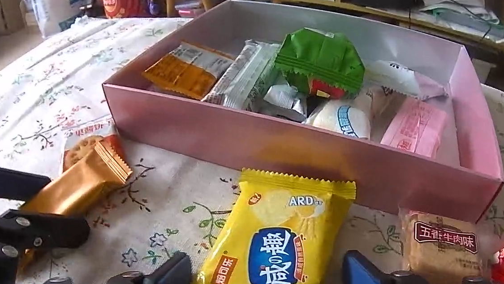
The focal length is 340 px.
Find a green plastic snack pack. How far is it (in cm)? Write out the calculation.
Position in the image: (324, 65)
Endpoints: (276, 56), (364, 70)
Size in pixels = √((364 - 276)² + (70 - 56)²) = 89 px
Actual size ≈ 5.6 cm
Depth = focal length · actual size / size in pixels = 340 · 5.6 / 89 = 21.4 cm
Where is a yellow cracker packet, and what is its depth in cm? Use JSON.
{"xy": [261, 273], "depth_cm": 13.4}
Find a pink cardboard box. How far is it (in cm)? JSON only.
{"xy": [391, 178], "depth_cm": 16.6}
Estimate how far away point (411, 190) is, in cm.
16.6
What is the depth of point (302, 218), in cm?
15.5
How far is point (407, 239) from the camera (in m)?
0.153
